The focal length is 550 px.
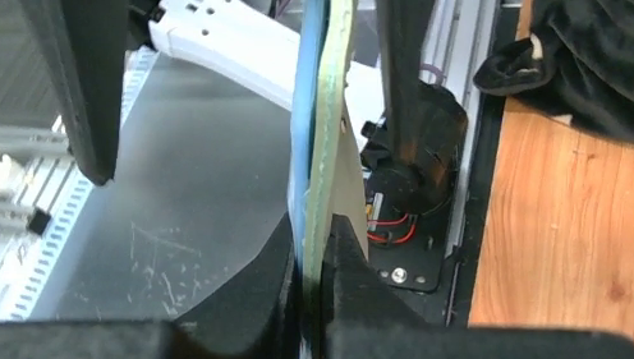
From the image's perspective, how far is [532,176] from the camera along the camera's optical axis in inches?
20.45

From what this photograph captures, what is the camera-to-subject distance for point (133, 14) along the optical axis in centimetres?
42.3

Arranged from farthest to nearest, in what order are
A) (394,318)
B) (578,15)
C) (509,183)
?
1. (509,183)
2. (578,15)
3. (394,318)

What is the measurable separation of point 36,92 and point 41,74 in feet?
0.313

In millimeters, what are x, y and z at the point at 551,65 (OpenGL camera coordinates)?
(223, 108, -506)

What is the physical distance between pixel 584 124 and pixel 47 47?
0.500m

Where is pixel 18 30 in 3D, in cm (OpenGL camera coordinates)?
(-138.2, 69.6, -257.4)

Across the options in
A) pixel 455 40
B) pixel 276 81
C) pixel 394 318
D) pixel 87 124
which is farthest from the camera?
pixel 455 40

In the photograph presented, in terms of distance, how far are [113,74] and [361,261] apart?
98 millimetres

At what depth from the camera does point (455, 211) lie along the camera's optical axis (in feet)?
1.746

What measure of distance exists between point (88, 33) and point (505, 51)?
1.690 ft

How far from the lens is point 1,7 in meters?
2.726

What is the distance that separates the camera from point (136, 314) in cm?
59.5

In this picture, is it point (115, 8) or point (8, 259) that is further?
point (8, 259)

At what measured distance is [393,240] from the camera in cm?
52.9

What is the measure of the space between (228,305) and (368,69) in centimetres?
37.8

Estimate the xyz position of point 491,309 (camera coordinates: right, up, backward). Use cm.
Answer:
(15.2, -11.3, -47.6)

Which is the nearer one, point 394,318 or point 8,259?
point 394,318

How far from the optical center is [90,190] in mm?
710

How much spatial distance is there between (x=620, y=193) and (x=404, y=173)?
21.4cm

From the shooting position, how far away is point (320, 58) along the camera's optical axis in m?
0.101

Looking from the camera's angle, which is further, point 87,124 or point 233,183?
point 233,183

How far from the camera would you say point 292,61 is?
0.434m
